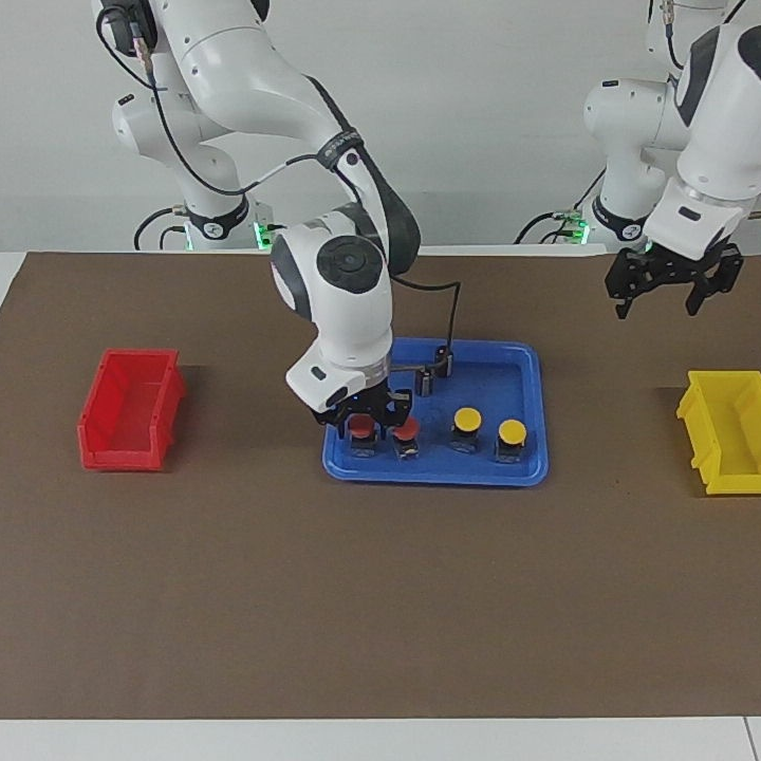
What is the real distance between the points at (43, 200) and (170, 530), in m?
1.386
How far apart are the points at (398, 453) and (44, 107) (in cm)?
136.8
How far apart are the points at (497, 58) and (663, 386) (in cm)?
95.9
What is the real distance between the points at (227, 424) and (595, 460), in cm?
57.4
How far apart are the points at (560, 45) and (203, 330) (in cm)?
109.8
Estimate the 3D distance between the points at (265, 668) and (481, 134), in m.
1.434
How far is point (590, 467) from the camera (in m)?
0.989
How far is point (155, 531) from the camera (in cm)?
91.5
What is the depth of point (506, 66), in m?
1.596
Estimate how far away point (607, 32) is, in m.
1.535
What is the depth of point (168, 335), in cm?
111.8
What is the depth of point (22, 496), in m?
0.943
